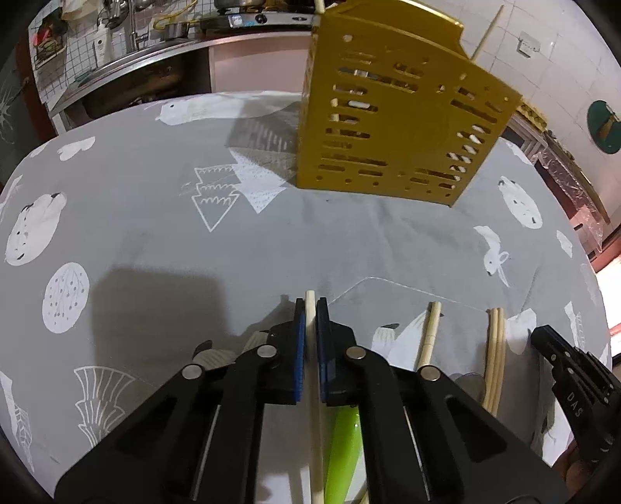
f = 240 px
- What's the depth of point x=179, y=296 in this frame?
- 12.3 centimeters
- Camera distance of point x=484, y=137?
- 13.3 centimeters
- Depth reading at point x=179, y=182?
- 16.6 centimeters
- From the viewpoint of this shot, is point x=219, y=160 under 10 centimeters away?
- no
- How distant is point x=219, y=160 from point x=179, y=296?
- 11.8 centimeters
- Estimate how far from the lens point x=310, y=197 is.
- 17.5 centimeters
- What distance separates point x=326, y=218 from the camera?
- 16.7 centimeters
